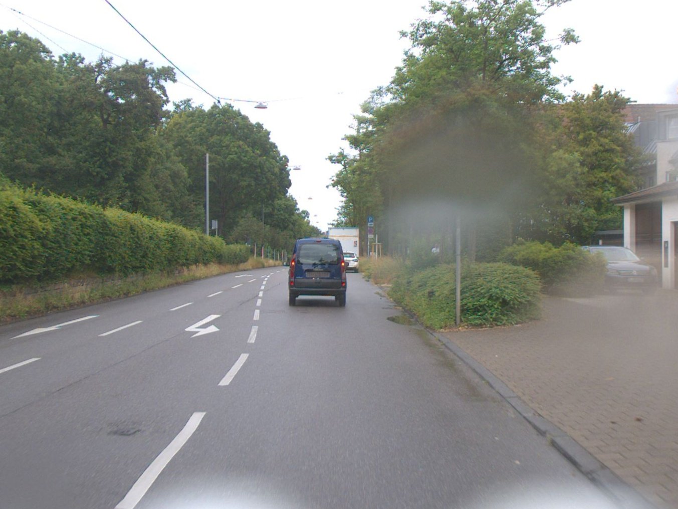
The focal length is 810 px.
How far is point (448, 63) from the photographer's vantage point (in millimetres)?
17942

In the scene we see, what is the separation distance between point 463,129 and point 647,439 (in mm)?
13870

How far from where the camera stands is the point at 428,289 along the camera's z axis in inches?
776

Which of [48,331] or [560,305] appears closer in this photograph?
[48,331]

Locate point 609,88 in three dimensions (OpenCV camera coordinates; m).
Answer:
(14.62, -8.60, 43.10)

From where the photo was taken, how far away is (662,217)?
29533 mm

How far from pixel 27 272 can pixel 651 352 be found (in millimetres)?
15273

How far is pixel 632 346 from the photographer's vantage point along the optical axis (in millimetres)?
11225

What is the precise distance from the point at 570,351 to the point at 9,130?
38.0 metres

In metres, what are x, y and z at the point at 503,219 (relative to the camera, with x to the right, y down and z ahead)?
(7.04, -1.43, 34.25)

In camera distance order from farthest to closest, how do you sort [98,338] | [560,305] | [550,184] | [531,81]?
[550,184]
[560,305]
[531,81]
[98,338]

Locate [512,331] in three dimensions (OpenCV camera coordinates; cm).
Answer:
(306, 129, 1414)

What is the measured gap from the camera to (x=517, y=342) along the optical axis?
1260 centimetres

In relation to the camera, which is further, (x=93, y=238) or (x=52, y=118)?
(x=52, y=118)

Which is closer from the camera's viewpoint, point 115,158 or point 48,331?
point 48,331

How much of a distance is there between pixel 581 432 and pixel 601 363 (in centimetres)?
363

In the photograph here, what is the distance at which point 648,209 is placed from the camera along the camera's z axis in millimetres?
31618

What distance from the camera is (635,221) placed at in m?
33.0

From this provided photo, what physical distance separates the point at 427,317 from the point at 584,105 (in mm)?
27302

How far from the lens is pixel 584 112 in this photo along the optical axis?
40.0 meters

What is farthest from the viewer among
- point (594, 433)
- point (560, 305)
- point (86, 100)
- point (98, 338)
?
point (86, 100)

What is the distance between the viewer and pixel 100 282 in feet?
87.4

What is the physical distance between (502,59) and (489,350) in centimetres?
795
